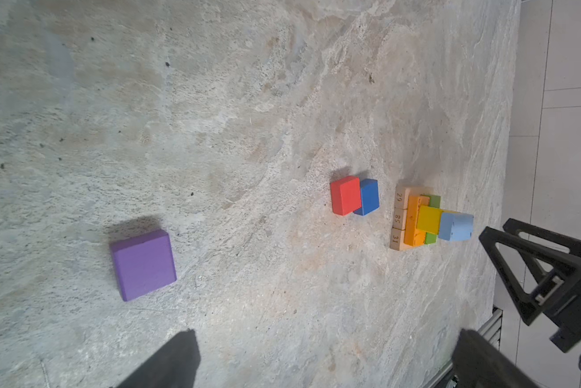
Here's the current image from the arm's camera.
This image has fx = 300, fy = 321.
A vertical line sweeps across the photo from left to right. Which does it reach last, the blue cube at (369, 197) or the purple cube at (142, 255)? the blue cube
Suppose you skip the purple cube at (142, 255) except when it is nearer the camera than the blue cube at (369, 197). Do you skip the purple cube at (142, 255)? no
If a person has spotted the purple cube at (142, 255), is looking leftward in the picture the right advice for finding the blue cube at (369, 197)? no
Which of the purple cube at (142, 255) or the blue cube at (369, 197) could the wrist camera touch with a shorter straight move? the purple cube
